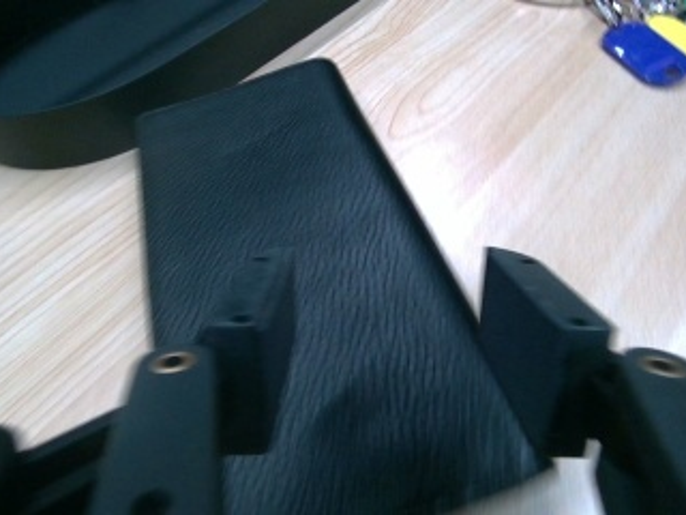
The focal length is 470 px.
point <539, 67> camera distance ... 22.4 cm
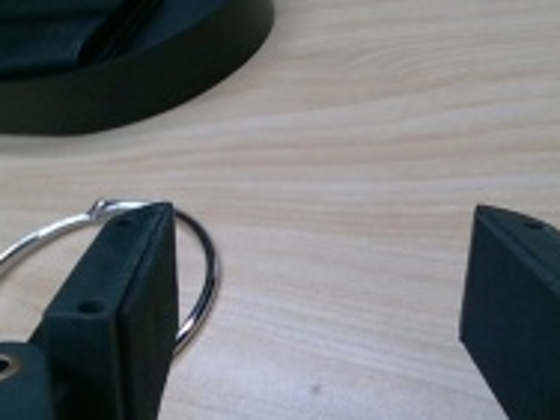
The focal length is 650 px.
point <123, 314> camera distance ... 7.4 cm
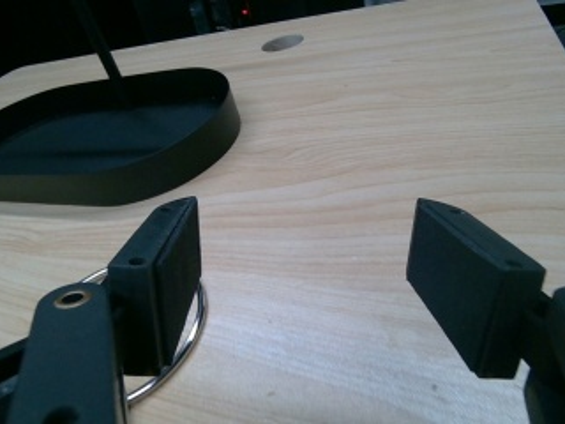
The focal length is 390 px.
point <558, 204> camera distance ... 18.0 cm
